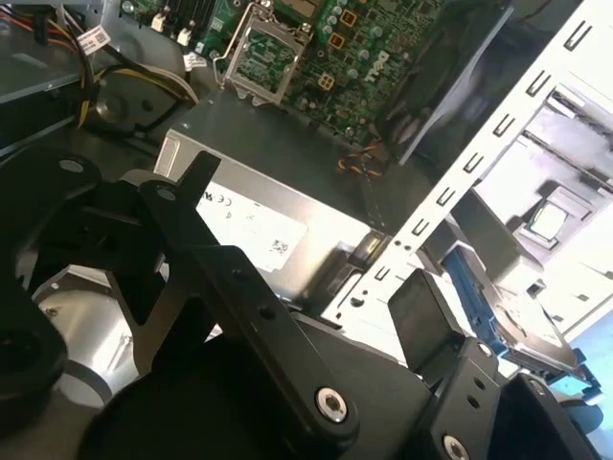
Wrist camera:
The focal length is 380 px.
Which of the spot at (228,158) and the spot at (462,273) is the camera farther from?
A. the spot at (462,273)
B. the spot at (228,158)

A.

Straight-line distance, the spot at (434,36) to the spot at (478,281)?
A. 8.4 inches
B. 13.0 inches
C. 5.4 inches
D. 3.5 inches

A.

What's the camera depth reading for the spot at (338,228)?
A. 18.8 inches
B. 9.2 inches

B.

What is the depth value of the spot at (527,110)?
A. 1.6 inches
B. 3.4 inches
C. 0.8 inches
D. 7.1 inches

D.

